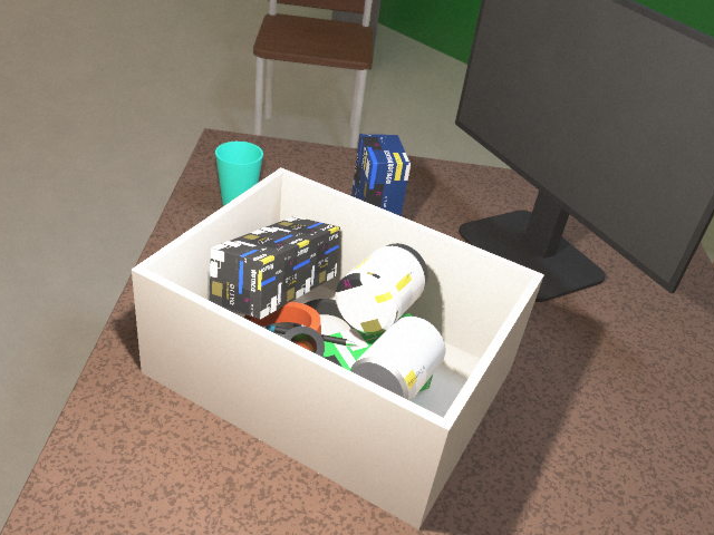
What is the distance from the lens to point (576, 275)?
3.880ft

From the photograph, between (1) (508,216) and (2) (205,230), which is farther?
(1) (508,216)

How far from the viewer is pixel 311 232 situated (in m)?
0.96

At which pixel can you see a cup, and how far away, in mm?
(238, 173), 1173 mm

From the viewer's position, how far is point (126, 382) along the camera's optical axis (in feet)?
2.97

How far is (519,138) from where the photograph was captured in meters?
1.18

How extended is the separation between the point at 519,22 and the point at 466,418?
2.176ft

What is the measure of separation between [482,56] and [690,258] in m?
0.49

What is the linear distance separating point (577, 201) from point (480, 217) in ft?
0.77

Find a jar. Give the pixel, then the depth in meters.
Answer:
(382, 288), 0.832 meters

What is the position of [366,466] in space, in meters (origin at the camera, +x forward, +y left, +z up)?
(0.780, -0.010, -0.217)

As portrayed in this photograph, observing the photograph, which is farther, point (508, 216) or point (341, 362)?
point (508, 216)

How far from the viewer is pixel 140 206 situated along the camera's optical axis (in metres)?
2.53

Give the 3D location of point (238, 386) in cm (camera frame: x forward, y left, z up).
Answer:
(82.6, 13.7, -13.7)

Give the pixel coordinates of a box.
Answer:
(380, 172)

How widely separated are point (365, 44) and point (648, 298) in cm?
188.5

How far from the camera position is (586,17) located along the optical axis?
100.9 centimetres

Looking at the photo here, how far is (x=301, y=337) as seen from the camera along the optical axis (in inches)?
32.58

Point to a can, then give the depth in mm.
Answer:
[403, 357], 780 mm

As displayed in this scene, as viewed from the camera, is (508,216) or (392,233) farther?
(508,216)

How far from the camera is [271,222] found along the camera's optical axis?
3.453ft
